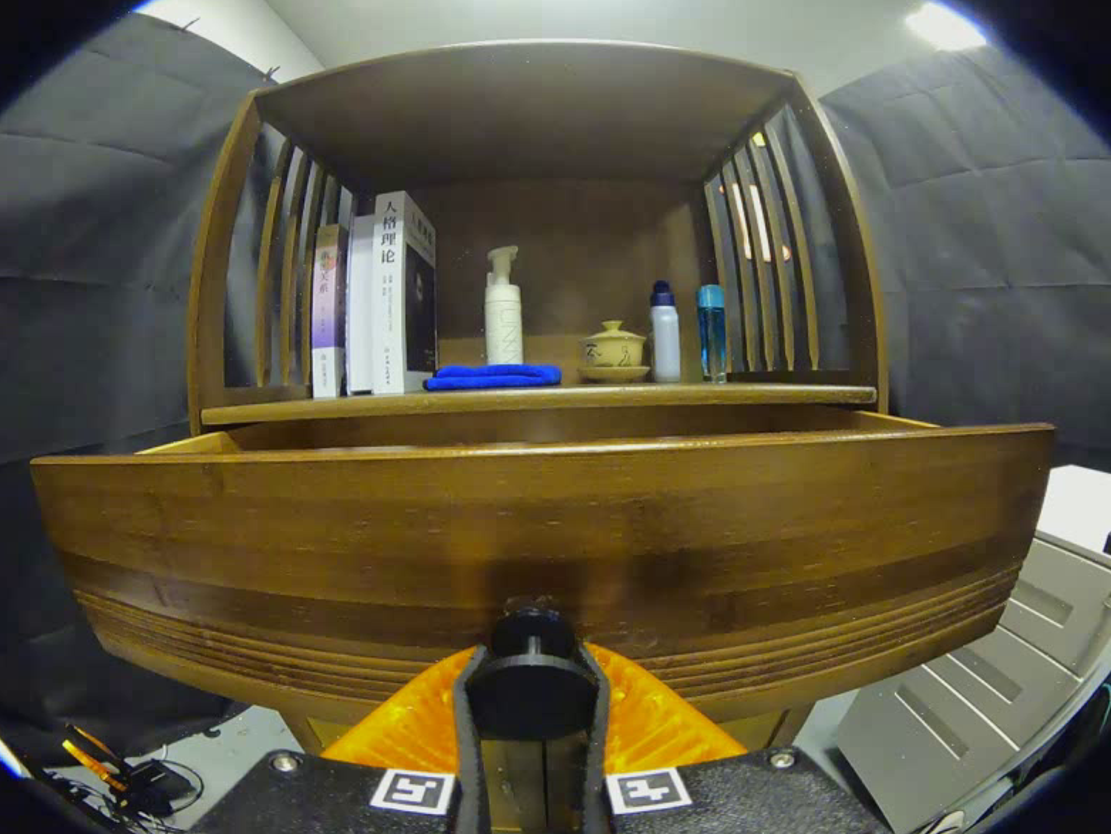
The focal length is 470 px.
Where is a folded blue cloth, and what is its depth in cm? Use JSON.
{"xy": [494, 377], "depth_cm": 48.2}
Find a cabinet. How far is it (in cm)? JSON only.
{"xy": [541, 111], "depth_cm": 38.3}
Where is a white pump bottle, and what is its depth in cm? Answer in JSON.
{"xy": [501, 308], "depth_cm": 51.5}
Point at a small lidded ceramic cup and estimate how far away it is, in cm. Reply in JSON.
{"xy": [613, 353], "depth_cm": 51.0}
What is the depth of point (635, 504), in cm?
14.0
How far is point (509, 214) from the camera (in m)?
0.587
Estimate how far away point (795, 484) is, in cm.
13.4
